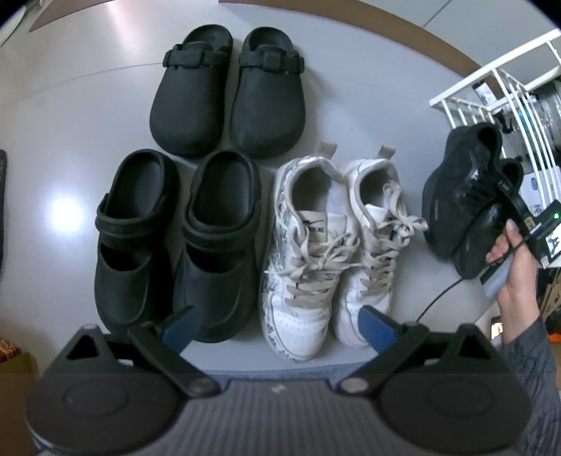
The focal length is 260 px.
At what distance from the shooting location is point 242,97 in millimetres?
324

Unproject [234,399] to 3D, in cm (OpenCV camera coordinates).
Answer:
(-1.0, 3.6, 5.4)

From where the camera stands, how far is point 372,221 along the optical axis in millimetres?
304

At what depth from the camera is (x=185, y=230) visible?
0.261 m

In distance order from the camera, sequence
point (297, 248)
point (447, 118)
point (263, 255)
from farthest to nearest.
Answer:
point (447, 118), point (263, 255), point (297, 248)

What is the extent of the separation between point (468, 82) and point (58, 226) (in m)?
0.827

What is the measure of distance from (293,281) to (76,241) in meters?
0.336

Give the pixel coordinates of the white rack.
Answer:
(491, 91)

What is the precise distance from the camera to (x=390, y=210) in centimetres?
31.0

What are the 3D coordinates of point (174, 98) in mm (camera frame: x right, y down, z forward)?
(-144, -208, 300)

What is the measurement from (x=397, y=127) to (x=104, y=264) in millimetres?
554

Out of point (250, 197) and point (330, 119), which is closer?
point (250, 197)

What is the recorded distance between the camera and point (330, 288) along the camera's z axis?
30.7 centimetres

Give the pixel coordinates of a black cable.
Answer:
(438, 298)

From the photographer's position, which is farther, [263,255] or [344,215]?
[263,255]

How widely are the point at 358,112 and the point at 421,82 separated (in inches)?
10.51

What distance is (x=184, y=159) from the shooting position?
35.8 cm

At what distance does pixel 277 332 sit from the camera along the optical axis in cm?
32.6

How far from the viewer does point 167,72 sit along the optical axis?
302mm
